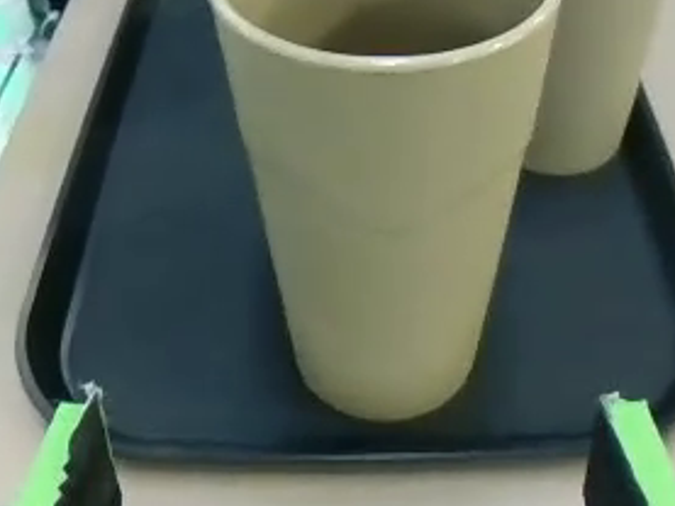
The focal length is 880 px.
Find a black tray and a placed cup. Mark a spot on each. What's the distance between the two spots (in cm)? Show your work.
Black tray: at (157, 305), depth ~ 33.7 cm
Placed cup: at (383, 13), depth ~ 26.3 cm
Gap across the image ~ 13.0 cm
Depth gap = 33.7 - 26.3 = 7.4 cm
Distance = sqrt(gap across the image**2 + depth gap**2) = sqrt(13.0**2 + 7.4**2) = 15.0 cm
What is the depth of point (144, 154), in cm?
40.1
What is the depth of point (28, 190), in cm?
38.8
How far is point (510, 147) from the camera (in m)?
0.214
